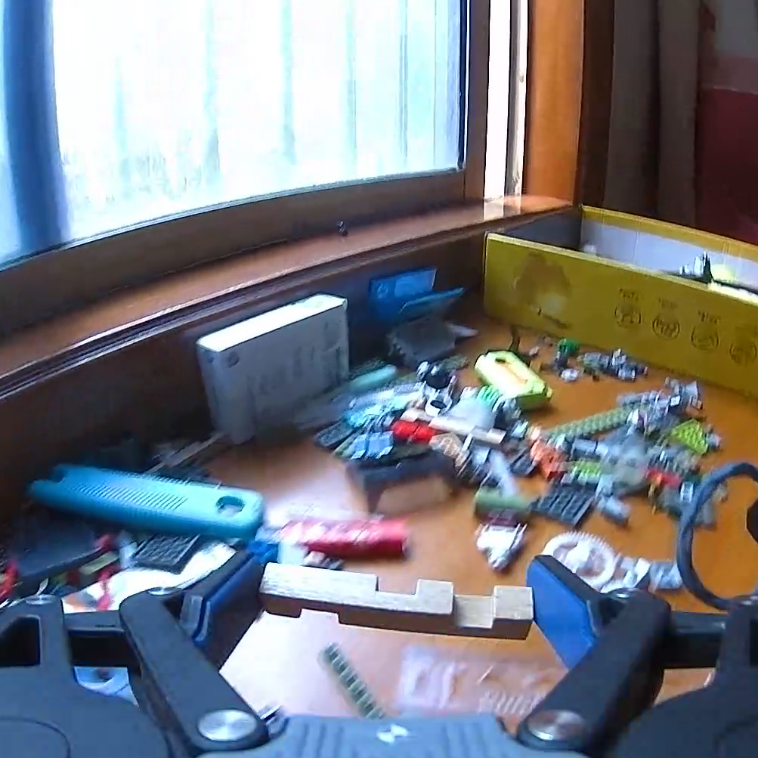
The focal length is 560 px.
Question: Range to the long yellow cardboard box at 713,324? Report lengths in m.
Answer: 0.461 meters

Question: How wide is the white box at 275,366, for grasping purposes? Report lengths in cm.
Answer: 7.6 centimeters

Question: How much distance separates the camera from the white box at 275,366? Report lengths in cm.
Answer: 40.0 centimeters

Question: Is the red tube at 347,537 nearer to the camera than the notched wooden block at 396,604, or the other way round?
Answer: the notched wooden block

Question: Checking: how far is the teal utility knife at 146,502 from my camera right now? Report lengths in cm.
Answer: 30.5 centimeters

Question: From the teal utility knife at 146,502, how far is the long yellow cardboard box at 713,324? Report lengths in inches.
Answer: 19.3 inches

